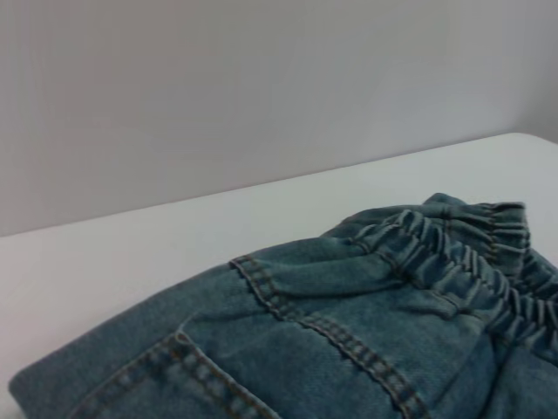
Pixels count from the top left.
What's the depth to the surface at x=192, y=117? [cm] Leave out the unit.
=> 36
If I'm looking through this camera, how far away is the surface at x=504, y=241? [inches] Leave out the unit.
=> 11
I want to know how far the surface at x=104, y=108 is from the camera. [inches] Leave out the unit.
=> 13
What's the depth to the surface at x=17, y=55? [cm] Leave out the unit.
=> 28
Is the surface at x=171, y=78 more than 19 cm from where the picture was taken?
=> Yes
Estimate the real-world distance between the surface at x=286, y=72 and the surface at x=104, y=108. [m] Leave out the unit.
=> 0.14
